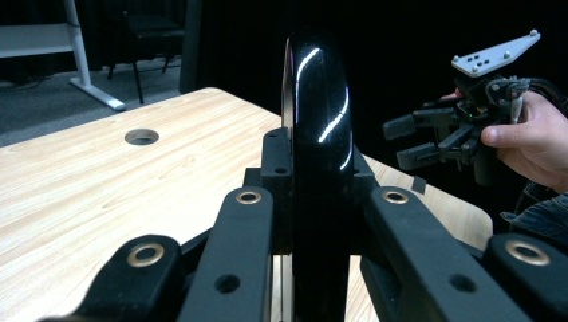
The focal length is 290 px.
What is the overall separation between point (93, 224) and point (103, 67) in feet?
7.68

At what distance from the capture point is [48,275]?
0.26 metres

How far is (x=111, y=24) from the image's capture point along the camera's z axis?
208.0cm

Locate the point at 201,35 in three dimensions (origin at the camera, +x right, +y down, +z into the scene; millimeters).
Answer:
(-394, -605, 1393)

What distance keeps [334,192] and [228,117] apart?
0.52 meters

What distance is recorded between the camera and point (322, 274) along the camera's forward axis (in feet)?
0.27

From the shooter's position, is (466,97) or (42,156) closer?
(466,97)

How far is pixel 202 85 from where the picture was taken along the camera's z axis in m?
1.54

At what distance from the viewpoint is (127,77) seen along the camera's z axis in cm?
216.6

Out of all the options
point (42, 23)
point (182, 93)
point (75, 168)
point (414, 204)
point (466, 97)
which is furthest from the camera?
point (42, 23)

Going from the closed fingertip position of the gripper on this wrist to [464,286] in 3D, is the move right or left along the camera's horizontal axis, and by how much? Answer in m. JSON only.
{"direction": "right", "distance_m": 0.028}

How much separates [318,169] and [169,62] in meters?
2.76

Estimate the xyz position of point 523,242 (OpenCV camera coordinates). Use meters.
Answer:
(0.050, 0.017, 0.060)

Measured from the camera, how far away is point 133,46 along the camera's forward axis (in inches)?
67.40

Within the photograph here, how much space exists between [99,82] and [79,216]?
6.864 ft

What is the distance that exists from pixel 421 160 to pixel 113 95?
2.05 meters

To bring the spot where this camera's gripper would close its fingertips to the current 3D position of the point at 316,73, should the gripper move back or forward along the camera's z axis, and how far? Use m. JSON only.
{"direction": "back", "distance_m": 0.027}

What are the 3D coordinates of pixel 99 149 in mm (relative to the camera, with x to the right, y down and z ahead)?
(-263, -17, 413)

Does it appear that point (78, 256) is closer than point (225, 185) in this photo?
Yes

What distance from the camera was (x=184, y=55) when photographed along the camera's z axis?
1.51 meters

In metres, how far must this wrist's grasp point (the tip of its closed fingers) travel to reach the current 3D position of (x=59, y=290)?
0.27

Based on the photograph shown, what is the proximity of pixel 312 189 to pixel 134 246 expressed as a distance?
4.3 cm

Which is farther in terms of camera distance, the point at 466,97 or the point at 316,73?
the point at 466,97

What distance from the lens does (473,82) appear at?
31.6 cm

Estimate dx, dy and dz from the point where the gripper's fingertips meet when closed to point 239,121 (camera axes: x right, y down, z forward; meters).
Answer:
(-0.090, -0.072, 0.454)

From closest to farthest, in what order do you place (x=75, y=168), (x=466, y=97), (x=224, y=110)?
(x=466, y=97) → (x=75, y=168) → (x=224, y=110)

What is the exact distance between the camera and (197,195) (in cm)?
37.5
